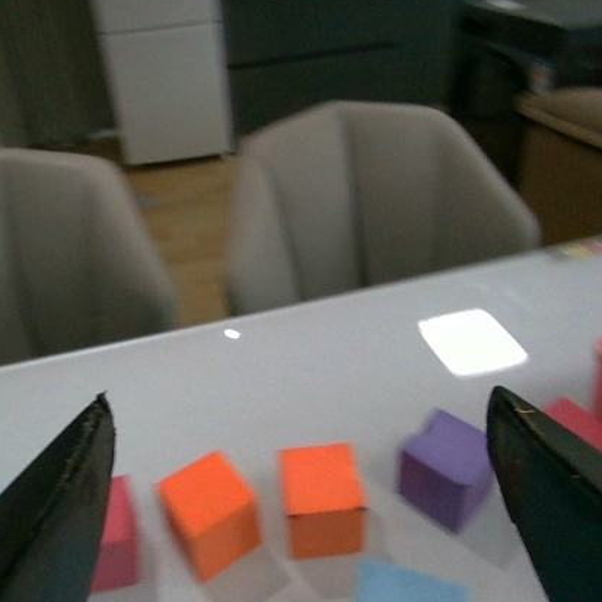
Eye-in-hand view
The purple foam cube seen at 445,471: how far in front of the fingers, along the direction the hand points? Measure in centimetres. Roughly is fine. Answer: Around 22 centimetres
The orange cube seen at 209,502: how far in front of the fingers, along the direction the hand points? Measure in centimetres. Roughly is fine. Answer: Around 21 centimetres
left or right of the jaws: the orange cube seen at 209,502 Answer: Left
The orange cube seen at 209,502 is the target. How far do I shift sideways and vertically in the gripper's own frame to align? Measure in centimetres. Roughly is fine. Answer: Left by 2 centimetres / down by 30 centimetres
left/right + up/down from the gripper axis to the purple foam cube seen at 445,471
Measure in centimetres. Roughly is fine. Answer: Right by 15 centimetres / down by 28 centimetres
